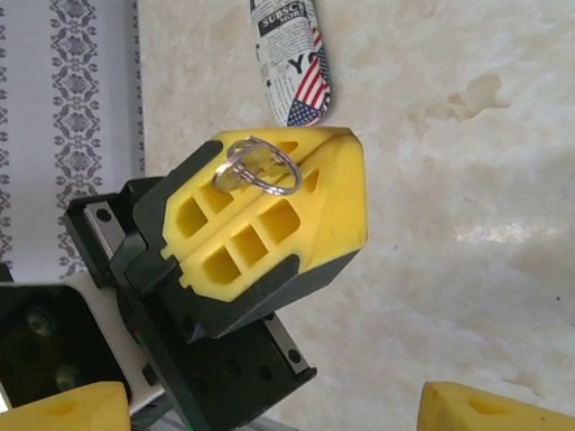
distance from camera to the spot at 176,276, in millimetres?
162 millimetres

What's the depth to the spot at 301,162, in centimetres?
14.6 centimetres

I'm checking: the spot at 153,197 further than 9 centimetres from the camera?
yes

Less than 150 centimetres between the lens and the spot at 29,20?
yes

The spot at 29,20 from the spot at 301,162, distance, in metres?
0.748 metres

